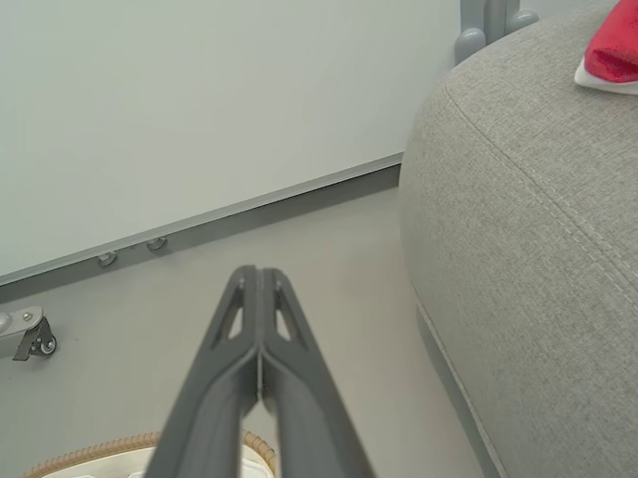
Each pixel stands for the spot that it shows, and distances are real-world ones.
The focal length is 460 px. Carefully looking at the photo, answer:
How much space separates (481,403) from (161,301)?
1.717 feet

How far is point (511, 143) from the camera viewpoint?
0.300 meters

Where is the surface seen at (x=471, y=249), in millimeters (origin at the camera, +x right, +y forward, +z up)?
(96, 312, -7)

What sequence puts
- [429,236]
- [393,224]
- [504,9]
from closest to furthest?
1. [429,236]
2. [504,9]
3. [393,224]

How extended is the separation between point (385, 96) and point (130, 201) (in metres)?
0.416

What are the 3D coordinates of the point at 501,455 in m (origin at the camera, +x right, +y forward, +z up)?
(0.130, 0.347, -0.155)

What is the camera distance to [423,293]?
444 mm

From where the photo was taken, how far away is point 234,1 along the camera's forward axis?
0.538 meters

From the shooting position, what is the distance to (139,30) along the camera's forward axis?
20.96 inches

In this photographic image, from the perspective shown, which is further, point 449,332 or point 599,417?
point 449,332

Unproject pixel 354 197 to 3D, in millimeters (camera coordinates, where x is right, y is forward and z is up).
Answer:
(59, 801, 71)

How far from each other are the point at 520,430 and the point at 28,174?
0.675 meters

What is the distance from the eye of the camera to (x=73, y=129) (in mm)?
593

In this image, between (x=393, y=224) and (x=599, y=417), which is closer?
(x=599, y=417)

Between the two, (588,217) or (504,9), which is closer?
(588,217)

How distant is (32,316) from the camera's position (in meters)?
0.652

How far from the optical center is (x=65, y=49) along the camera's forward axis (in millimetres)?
525

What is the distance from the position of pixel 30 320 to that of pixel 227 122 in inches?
17.21

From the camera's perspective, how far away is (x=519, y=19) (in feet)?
2.049

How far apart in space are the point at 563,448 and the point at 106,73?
0.596 m

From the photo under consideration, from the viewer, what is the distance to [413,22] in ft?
1.987

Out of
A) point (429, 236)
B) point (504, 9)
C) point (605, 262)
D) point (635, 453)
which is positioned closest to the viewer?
point (635, 453)

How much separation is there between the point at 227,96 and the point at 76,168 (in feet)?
0.827
